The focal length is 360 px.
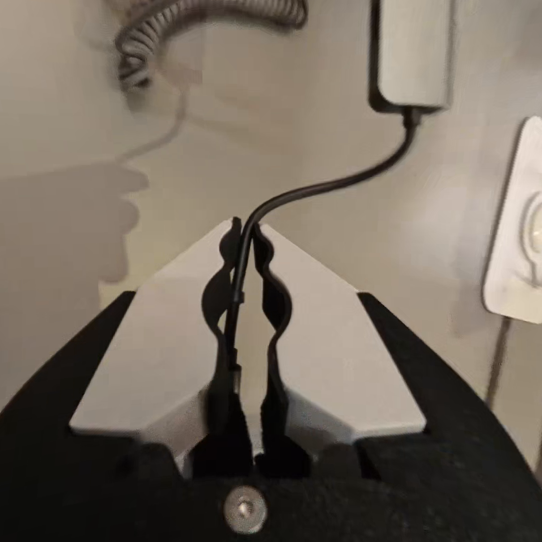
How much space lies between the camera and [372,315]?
0.09m

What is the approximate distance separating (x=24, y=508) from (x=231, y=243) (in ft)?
0.28

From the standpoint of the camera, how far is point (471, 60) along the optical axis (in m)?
0.35

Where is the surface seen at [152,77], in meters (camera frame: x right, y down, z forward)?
(-0.068, -0.110, 0.197)

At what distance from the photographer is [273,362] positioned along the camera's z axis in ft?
0.25

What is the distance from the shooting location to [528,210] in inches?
16.97

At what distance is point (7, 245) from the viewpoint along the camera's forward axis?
17.3 centimetres

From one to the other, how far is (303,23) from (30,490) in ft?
0.89

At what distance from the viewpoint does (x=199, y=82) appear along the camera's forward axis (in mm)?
212

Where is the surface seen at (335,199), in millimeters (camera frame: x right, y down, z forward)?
(49, -57, 284)

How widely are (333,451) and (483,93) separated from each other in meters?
0.42

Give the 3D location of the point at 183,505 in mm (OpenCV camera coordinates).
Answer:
(-12, 32, 50)

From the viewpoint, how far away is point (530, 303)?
18.56 inches

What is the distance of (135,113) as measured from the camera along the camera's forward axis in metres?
0.20

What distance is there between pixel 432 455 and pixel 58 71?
21.8 centimetres

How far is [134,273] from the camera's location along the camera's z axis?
0.21 metres
